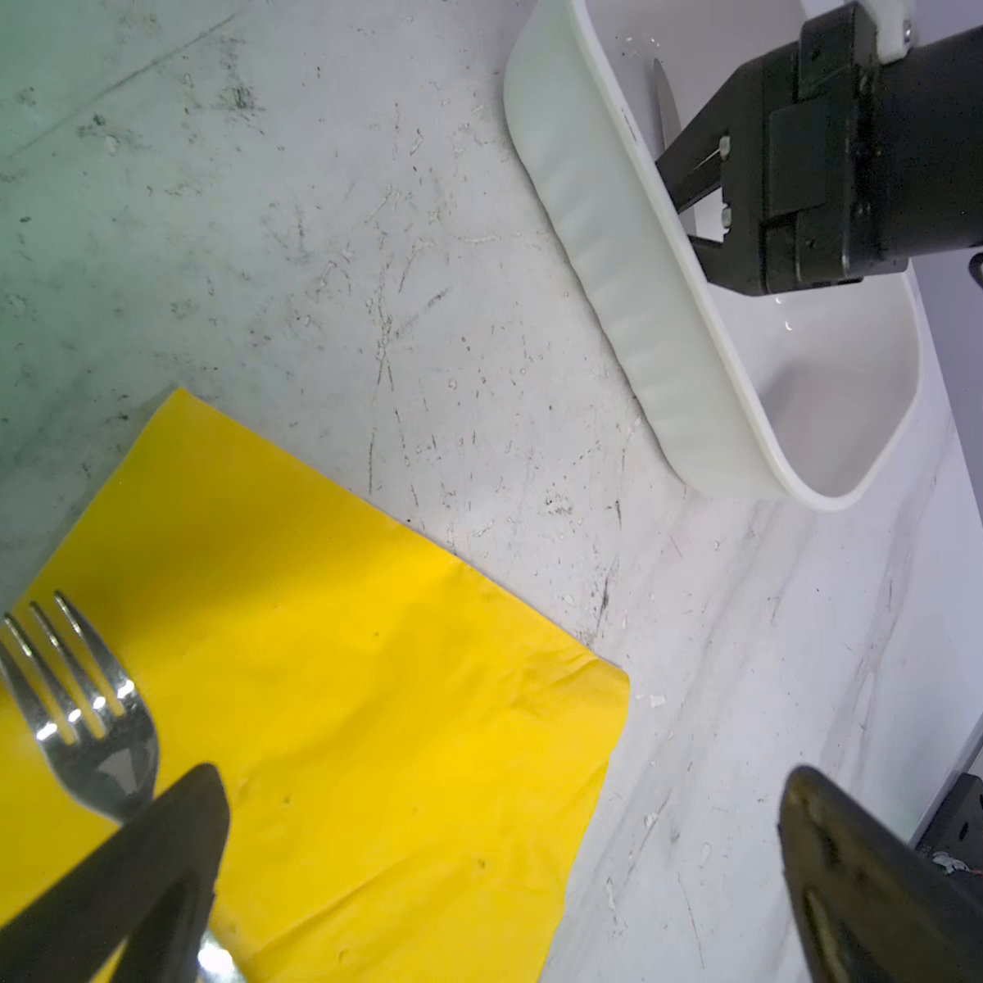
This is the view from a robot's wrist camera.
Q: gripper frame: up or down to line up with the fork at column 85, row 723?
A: down
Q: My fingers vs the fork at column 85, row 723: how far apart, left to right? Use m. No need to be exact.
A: 0.11 metres left
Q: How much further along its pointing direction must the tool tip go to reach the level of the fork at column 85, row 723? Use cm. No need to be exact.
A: 4 centimetres
